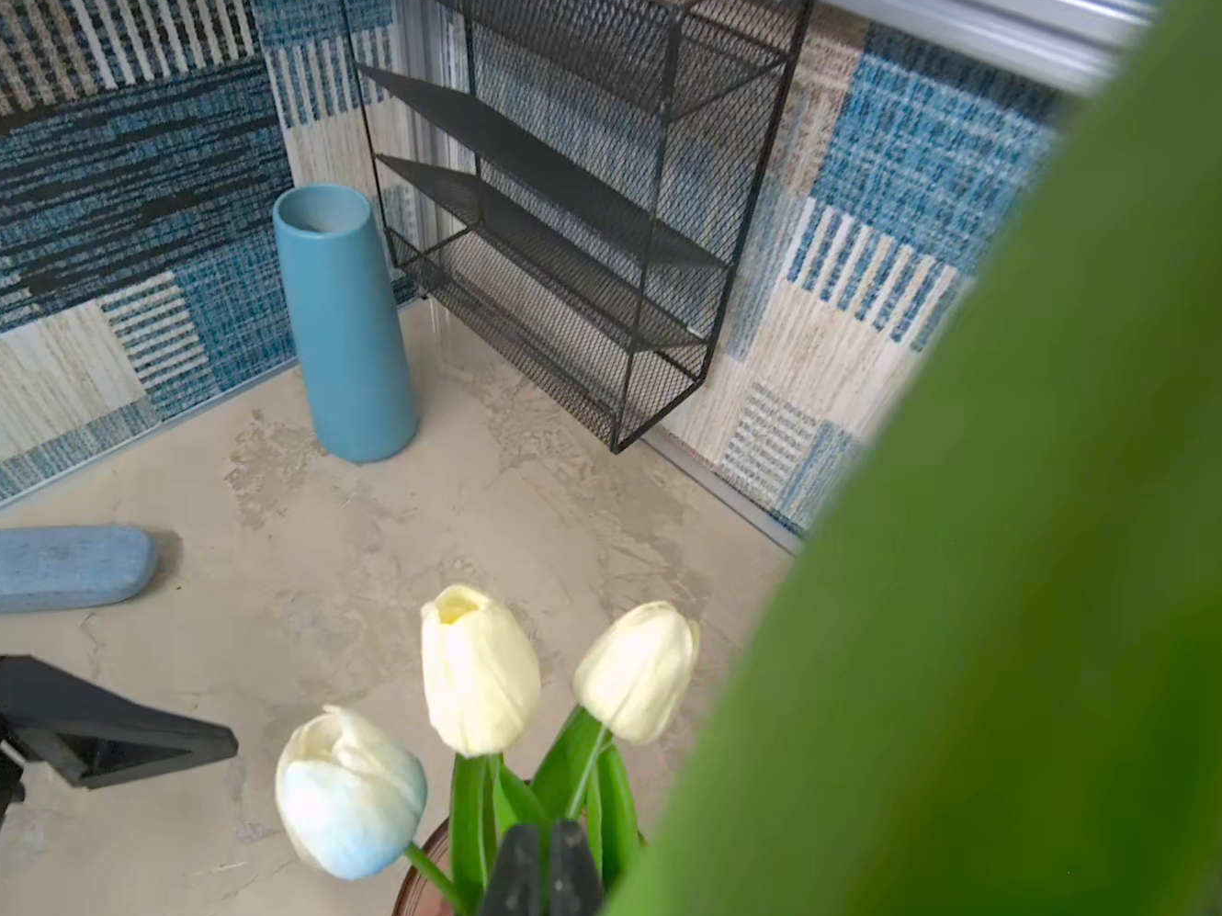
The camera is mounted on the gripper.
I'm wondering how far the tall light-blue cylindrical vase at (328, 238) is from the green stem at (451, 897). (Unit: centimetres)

40.2 cm

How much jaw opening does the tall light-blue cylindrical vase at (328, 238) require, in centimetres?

8.4 cm

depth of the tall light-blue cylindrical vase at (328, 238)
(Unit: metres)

0.443 m

